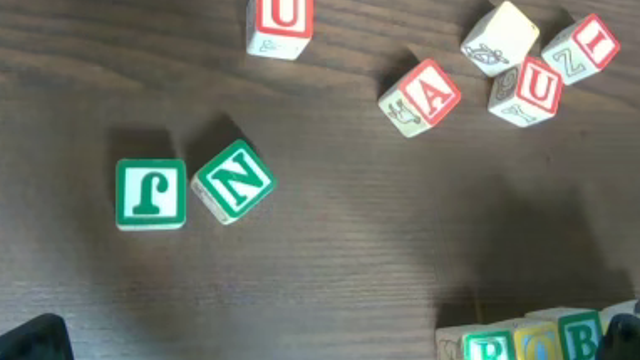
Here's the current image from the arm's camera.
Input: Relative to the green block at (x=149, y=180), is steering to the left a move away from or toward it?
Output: toward
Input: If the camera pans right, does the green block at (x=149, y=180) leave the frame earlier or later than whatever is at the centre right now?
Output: earlier
